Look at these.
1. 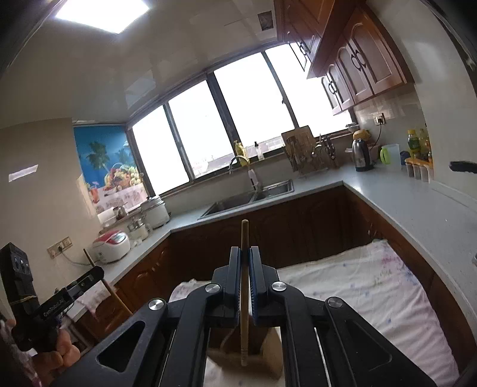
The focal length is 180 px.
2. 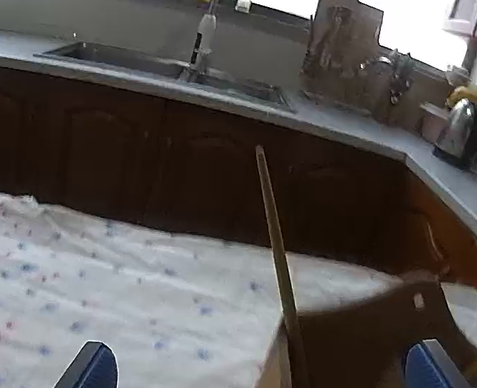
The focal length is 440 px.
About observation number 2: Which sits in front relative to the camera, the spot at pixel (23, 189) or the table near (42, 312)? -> The table near (42, 312).
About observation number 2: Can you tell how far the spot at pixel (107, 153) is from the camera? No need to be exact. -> 123 centimetres.
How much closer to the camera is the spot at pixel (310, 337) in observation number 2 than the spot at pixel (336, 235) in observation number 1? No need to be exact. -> 98 centimetres.
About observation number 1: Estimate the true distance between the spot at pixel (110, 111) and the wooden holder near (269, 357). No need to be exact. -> 250 centimetres.
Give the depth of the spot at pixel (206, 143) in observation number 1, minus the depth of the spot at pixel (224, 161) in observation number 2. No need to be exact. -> 73 centimetres.
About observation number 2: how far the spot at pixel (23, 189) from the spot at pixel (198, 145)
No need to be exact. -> 57 centimetres.
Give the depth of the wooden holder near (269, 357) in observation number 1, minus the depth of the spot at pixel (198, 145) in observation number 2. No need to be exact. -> -102 centimetres.
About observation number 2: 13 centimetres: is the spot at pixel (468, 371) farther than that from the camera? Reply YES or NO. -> YES.
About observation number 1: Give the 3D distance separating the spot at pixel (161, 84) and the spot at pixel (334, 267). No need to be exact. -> 228 centimetres.
